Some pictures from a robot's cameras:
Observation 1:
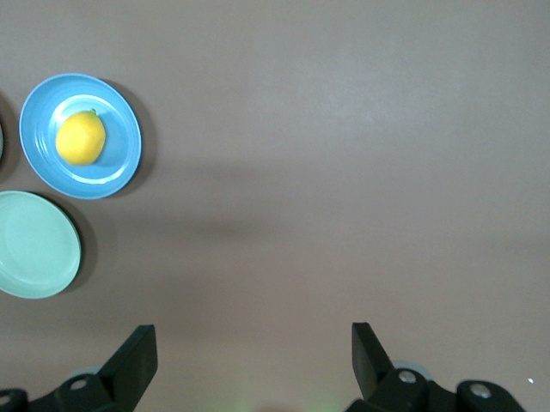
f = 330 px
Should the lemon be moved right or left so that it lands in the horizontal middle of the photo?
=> Right.
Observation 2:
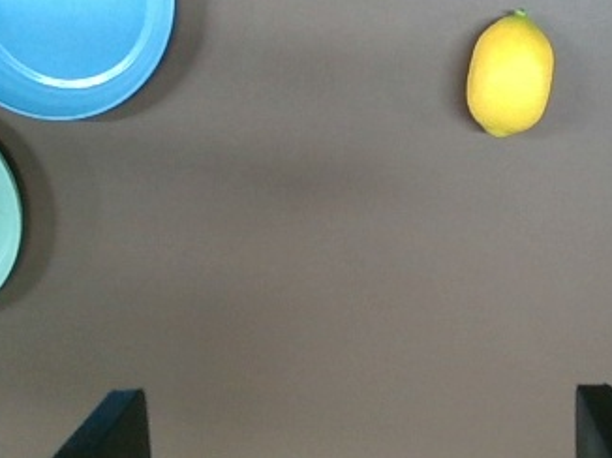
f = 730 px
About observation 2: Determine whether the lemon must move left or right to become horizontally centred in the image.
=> Left.
